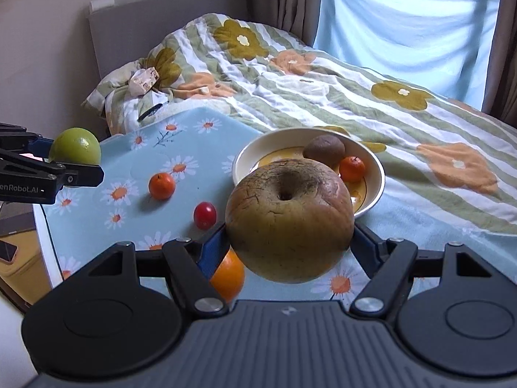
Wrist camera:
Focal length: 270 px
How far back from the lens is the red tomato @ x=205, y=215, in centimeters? 29.8 cm
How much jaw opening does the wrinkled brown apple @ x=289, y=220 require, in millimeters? 58 mm
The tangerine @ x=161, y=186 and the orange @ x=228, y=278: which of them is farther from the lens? the tangerine
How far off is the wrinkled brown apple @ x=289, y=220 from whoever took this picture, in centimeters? 10.9 cm
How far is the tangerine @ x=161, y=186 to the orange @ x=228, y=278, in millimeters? 175 mm
